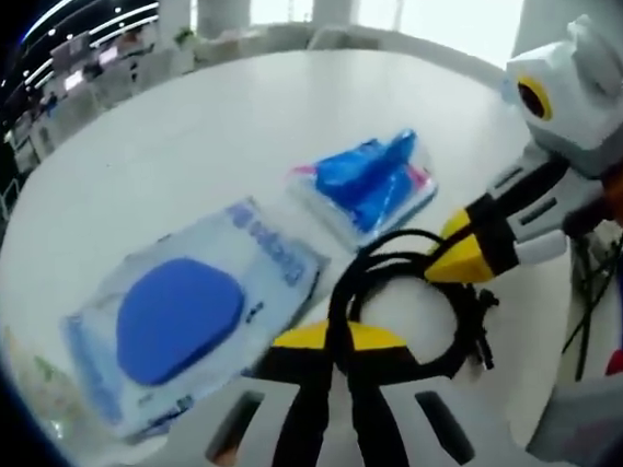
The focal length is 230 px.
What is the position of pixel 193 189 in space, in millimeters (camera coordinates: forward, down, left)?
(221, -45, 126)

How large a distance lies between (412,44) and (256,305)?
96.60 inches

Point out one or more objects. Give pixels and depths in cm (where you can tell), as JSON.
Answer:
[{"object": "coiled black cable", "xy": [411, 296]}, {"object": "round white table", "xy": [240, 111], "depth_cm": 35.1}]

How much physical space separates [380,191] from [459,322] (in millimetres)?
132

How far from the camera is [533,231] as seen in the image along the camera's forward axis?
0.258ft

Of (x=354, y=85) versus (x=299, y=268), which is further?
(x=354, y=85)

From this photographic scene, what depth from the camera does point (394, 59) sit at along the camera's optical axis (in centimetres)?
92.6

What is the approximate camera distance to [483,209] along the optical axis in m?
0.124

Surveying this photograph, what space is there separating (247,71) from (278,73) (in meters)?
0.129

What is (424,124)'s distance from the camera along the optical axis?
13.43 inches

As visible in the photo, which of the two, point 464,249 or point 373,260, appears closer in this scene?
point 464,249

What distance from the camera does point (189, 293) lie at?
139mm

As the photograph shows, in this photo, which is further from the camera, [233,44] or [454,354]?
[233,44]

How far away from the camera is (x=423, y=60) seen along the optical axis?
1143 mm

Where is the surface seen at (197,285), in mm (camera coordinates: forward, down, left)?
(144, 36, 79)

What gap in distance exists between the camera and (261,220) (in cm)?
17.2

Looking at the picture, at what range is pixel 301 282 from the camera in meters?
0.145

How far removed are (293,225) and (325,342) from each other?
119mm
